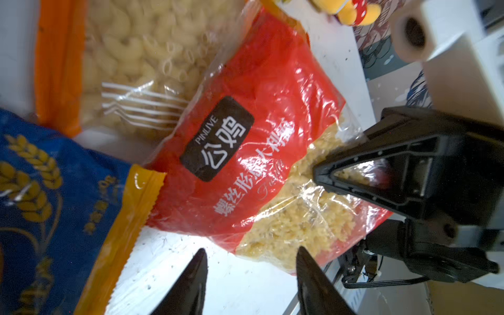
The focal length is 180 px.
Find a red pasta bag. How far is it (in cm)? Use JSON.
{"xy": [263, 125], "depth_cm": 11.2}
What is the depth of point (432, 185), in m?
0.119
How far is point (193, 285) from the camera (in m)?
0.072
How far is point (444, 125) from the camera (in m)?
0.113
